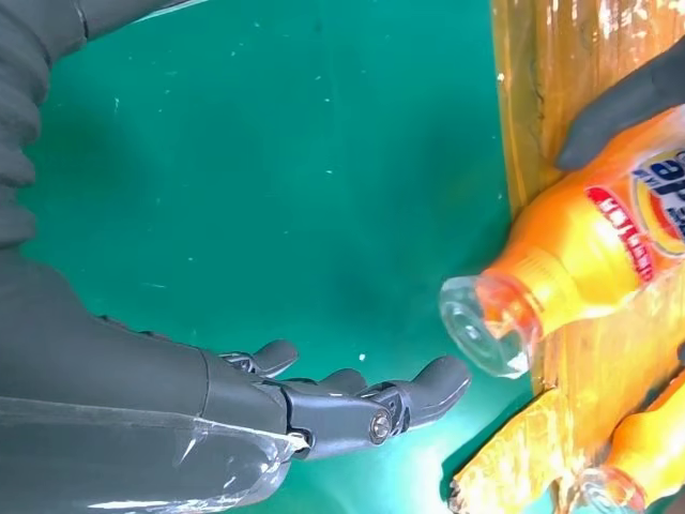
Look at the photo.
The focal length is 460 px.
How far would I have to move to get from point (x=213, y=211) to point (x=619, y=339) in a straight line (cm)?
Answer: 38.9 centimetres
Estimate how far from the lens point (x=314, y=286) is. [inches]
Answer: 9.1 inches
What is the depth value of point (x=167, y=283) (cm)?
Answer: 19.4 centimetres
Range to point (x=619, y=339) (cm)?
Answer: 41.3 centimetres
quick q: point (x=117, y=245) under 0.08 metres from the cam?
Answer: no
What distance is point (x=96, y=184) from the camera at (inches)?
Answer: 6.7 inches
